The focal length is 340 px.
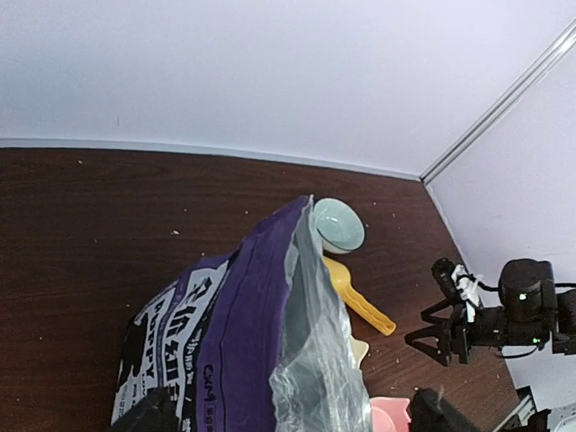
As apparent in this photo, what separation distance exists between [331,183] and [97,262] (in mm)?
516

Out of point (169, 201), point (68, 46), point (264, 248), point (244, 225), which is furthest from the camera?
point (244, 225)

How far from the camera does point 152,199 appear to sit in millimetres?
524

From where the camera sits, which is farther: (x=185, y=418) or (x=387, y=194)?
(x=387, y=194)

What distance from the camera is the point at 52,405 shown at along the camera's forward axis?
0.948 feet

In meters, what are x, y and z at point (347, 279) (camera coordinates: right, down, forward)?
(0.102, 0.108, 0.565)

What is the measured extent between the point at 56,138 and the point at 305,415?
23.60 inches

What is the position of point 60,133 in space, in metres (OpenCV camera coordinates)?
(-0.405, -0.152, 0.498)

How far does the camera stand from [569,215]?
2.074 ft

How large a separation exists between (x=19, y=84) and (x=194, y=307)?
49.1 centimetres

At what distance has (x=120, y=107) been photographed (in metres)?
0.513

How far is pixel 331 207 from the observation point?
62.5 centimetres

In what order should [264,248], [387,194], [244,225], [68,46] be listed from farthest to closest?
[387,194], [244,225], [68,46], [264,248]

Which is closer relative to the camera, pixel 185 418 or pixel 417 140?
pixel 185 418

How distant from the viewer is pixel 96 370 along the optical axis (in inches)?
13.44

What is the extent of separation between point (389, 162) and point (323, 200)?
37.4 cm

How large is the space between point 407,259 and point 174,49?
2.069 feet

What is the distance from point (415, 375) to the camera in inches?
21.61

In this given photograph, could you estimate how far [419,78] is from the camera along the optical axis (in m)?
0.659

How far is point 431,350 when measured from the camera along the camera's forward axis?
42.8 cm

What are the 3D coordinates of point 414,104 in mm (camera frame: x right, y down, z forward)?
(294, -264, 725)

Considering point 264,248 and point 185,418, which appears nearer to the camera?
point 185,418

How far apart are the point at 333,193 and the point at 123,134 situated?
450 millimetres
